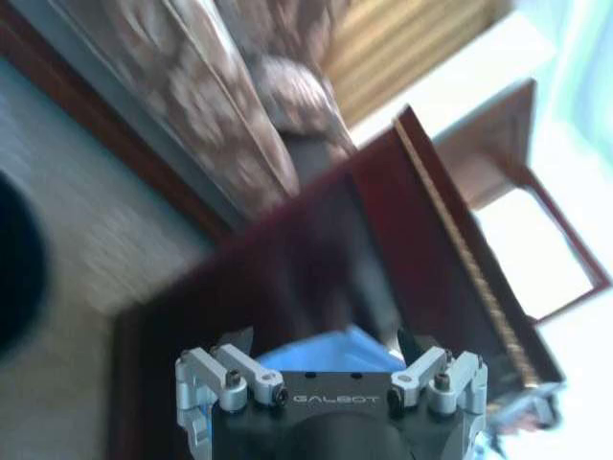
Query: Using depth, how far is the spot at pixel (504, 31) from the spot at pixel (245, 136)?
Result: approx. 98.7 inches
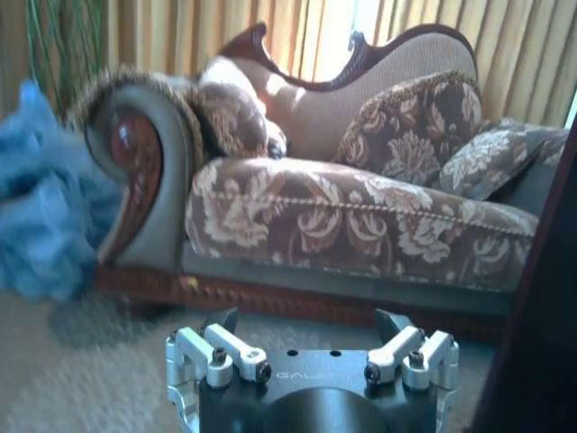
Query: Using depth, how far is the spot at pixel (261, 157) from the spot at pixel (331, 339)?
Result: approx. 22.4 inches
